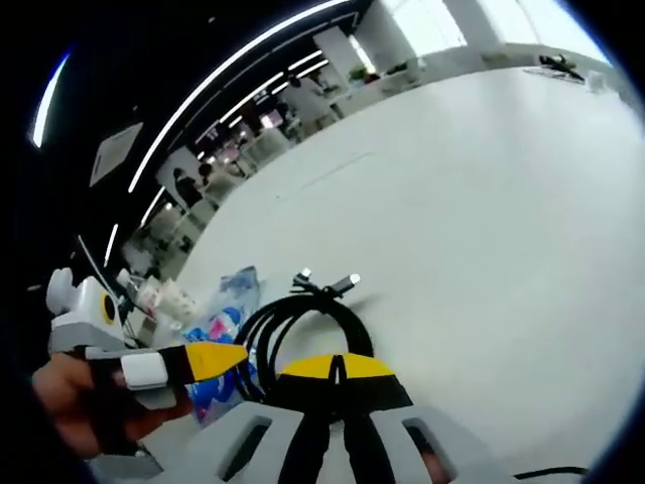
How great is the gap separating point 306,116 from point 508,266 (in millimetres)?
2875

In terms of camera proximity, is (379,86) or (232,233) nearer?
(232,233)

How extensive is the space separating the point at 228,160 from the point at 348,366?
12.081 ft

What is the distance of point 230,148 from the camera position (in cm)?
290.4

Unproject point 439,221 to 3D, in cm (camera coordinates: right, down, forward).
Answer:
(10.5, -3.1, 18.9)

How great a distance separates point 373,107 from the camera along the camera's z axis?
738 mm

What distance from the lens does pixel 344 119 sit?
0.819m

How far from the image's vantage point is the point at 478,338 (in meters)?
0.108

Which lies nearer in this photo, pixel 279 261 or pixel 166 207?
pixel 279 261

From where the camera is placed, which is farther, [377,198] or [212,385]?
[377,198]

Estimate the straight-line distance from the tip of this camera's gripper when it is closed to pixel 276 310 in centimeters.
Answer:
7.9

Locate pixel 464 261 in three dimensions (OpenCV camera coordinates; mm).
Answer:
(106, 7, 149)

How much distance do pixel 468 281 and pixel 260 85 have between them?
5.285 m

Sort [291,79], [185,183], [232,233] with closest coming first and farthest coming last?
[232,233] < [291,79] < [185,183]

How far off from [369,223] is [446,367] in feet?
0.581

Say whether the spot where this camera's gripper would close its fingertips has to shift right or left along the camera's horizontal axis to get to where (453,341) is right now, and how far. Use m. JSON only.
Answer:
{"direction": "right", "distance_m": 0.069}

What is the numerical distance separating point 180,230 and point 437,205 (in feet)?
14.117

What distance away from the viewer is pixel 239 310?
255mm

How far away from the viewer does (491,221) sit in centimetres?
15.4

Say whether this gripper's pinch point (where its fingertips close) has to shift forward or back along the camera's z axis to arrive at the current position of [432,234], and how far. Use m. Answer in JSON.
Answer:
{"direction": "forward", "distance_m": 0.057}

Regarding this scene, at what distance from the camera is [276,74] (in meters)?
3.417

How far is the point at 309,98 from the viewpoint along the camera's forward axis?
7.063 ft

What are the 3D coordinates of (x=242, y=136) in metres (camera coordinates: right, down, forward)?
(-1.439, -1.850, 2.833)

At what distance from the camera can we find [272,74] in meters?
3.427

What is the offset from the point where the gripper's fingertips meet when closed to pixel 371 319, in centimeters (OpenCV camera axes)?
(2.0, -0.2, 3.6)

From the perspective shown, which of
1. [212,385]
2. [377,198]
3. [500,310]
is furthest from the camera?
[377,198]
